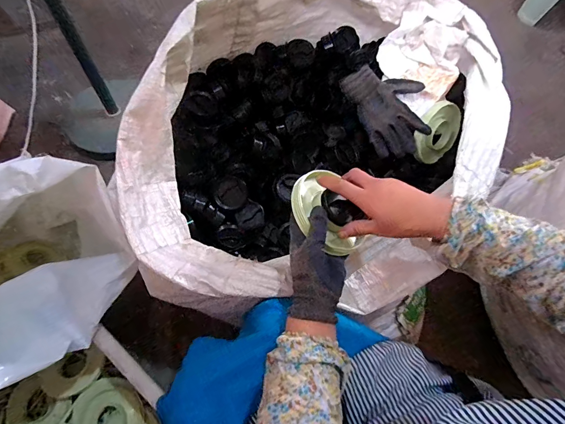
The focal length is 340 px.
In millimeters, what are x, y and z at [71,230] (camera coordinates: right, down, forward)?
(-617, 55, 1004)

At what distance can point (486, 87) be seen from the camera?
0.661m

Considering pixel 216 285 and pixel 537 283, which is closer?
pixel 537 283

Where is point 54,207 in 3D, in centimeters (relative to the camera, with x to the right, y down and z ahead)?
(-63.7, -1.4, 95.7)

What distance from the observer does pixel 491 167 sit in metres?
0.591

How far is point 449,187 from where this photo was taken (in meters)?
0.552

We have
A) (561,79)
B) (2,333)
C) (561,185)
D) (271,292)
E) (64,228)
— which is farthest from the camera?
(561,79)

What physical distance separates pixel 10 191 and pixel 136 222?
18.4cm

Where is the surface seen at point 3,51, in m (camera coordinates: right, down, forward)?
(-1.104, -0.632, 1.352)

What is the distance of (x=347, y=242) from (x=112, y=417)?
0.616 meters

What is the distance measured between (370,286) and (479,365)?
0.615 m

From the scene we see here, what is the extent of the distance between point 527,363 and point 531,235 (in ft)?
1.628

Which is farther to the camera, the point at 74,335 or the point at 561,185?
the point at 561,185

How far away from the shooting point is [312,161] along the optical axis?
30.10 inches

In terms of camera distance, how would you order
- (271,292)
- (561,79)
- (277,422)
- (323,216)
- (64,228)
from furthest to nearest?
(561,79), (64,228), (271,292), (323,216), (277,422)

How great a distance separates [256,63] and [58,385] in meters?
0.818

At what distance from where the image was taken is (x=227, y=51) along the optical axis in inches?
28.69

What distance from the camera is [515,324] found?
26.32 inches

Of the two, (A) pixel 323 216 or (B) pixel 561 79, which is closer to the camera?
(A) pixel 323 216

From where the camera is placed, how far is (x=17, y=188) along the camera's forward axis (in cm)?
50.7

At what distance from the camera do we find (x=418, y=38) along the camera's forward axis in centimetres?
72.5

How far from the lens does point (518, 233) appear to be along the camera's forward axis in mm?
361

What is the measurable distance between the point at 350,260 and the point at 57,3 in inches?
36.44
